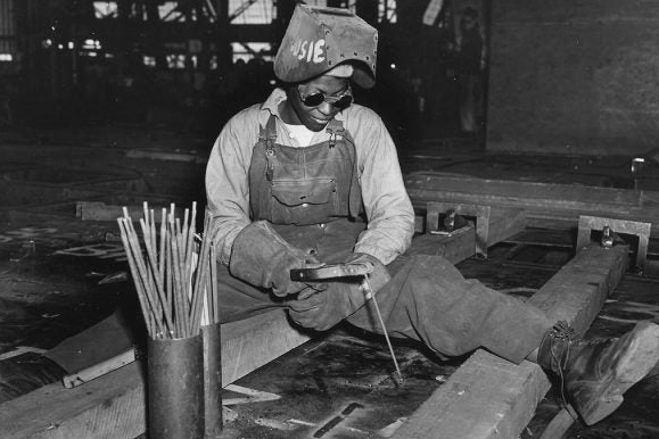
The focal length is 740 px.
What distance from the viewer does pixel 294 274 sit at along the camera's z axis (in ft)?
7.97

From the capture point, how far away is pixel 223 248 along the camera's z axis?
2.80 m

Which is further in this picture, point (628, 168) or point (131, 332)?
point (628, 168)

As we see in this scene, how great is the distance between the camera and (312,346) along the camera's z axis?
3.38 m

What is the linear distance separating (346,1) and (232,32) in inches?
135

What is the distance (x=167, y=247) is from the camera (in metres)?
1.91

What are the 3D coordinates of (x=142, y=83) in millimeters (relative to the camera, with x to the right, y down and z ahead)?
(-5221, -3804, 20778)

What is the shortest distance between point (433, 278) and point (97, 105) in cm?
1990

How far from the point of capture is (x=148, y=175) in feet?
30.5

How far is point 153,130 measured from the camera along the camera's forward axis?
1731 centimetres

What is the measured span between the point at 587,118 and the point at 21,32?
1626cm

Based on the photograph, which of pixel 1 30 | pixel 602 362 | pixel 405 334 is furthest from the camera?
pixel 1 30

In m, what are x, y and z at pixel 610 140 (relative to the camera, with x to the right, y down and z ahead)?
(4.54, -1.28, 11.97)

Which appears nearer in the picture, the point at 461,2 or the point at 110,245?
the point at 110,245

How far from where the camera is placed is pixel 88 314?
387 cm

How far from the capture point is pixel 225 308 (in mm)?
2813

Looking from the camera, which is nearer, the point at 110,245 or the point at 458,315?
the point at 458,315

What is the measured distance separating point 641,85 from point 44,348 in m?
10.7

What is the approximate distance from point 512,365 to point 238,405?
1.00 meters

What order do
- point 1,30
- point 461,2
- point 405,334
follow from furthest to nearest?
point 1,30
point 461,2
point 405,334

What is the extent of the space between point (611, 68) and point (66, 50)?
15.1 metres

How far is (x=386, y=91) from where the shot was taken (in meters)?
16.5

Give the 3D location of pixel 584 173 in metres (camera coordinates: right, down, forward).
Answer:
(3.30, -0.60, 9.59)
